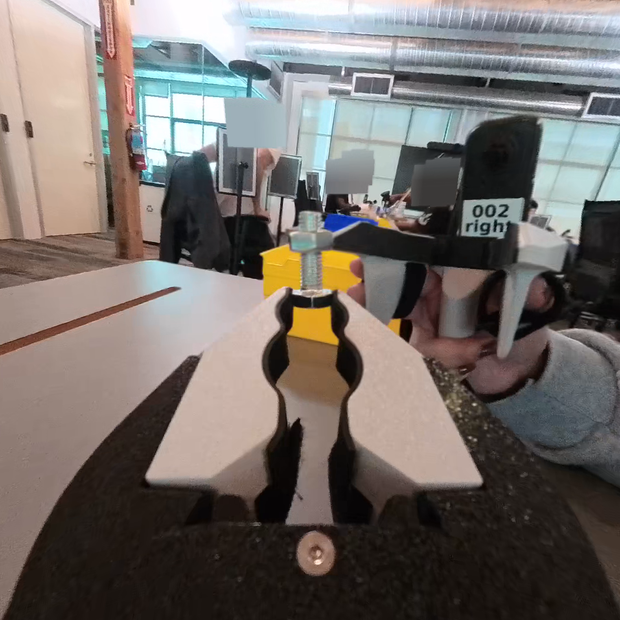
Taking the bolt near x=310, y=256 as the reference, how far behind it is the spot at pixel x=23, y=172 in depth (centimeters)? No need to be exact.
346
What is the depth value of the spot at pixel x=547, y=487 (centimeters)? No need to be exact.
6
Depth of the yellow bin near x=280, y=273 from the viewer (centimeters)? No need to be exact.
40
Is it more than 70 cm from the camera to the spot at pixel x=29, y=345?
no
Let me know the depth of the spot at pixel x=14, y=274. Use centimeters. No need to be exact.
255
